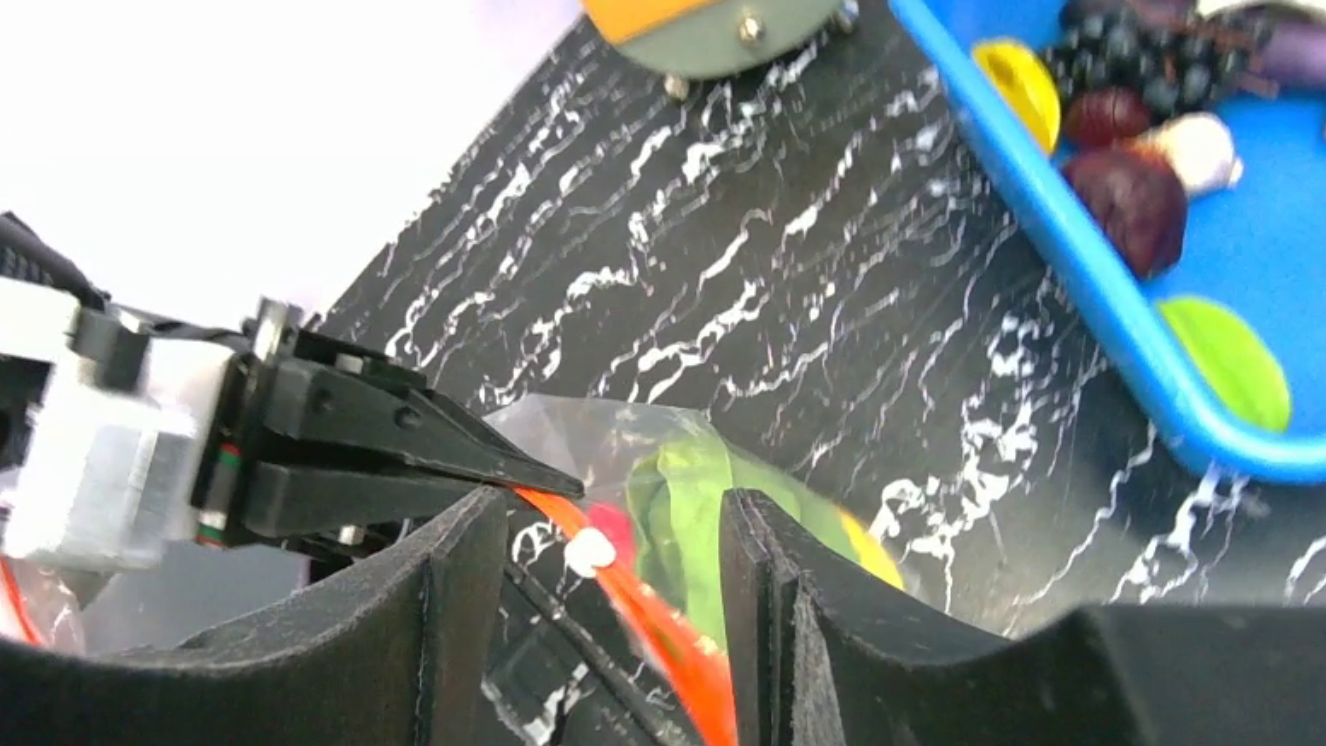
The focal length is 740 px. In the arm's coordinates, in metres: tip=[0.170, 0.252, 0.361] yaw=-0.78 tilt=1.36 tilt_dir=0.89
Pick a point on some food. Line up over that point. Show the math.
Food: pixel (1125, 180)
Where the gripper would land: (870, 681)
Offset right in the image ≈ 0.190 m
Offset up in the image ≈ 0.250 m
Image right, in the arm's axes = (cos(yaw), sin(yaw)) = (cos(-0.78), sin(-0.78)) = (0.711, -0.703)
Image up, in the arm's axes = (-sin(yaw), cos(yaw)) = (0.703, 0.711)
Move = offset right × image right + offset up × image up = 0.190 × (0.711, -0.703) + 0.250 × (0.703, 0.711) = (0.311, 0.044) m
Goal = tip + move = (0.170, 0.252) + (0.311, 0.044) = (0.481, 0.296) m
Distance to move = √(0.311² + 0.044²) = 0.314 m
Lined up before moving (within 0.02 m)? 0.314 ≥ 0.02, so no
